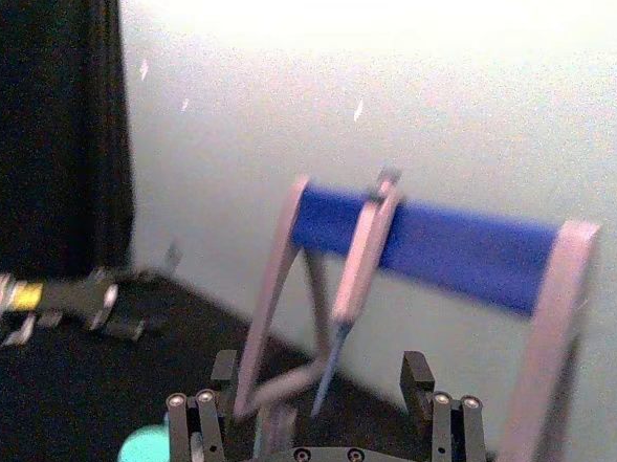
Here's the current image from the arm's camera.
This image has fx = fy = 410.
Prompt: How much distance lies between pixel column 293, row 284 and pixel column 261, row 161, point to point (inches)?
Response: ~8.2 inches

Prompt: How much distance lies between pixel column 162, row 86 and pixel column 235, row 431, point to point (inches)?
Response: ~28.5 inches

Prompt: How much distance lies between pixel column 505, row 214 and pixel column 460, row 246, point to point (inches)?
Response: ~4.7 inches

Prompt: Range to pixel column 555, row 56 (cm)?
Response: ~37.6 centimeters

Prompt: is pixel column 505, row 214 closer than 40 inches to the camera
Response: yes

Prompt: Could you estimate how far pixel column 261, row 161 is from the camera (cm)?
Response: ~68.6 centimeters

